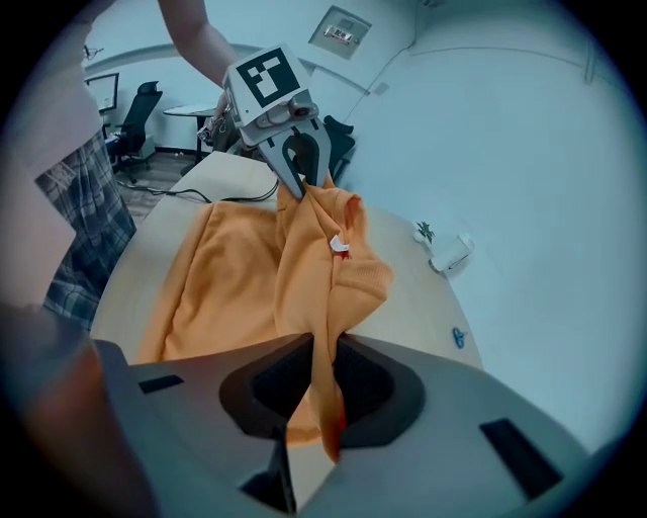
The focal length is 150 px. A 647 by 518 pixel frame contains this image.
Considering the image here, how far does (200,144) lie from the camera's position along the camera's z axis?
109.8 centimetres

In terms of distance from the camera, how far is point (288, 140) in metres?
0.164

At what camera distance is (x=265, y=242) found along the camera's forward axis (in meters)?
0.260

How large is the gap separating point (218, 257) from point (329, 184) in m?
0.202

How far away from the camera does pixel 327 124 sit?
1369mm

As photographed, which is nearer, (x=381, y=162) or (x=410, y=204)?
(x=410, y=204)

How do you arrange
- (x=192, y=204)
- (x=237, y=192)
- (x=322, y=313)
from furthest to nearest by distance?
(x=237, y=192) → (x=192, y=204) → (x=322, y=313)

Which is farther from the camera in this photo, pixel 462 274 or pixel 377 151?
pixel 377 151

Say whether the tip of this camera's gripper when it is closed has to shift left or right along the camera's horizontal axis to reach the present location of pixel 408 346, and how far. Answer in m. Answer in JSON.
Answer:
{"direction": "right", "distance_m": 0.187}

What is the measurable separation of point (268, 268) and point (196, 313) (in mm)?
123

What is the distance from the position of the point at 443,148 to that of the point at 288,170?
3.229ft

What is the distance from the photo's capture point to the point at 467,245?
0.441 meters

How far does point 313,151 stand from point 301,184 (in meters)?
0.049

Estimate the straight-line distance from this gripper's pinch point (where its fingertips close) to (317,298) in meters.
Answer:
0.025

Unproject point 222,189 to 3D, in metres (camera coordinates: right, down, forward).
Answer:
(-0.245, -0.165, 0.308)

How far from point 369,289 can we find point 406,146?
4.079 feet

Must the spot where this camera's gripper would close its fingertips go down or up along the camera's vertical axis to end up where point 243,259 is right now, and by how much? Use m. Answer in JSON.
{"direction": "up", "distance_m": 0.052}

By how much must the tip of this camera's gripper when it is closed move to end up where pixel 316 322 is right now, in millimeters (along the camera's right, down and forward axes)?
(1, -5, 5)

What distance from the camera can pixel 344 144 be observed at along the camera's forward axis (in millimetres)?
1418

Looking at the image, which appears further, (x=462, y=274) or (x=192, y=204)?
(x=462, y=274)

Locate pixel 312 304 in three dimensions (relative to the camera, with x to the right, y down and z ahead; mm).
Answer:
(-10, 36, 120)

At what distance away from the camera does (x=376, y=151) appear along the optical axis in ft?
3.818

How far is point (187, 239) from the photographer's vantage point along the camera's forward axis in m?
0.200

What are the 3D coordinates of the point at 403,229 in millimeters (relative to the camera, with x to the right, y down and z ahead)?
(374, -141, 675)

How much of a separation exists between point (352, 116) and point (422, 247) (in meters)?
1.751

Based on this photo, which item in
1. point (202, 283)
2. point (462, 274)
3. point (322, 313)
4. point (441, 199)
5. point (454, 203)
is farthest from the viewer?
point (441, 199)

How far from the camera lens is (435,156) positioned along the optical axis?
67.6cm
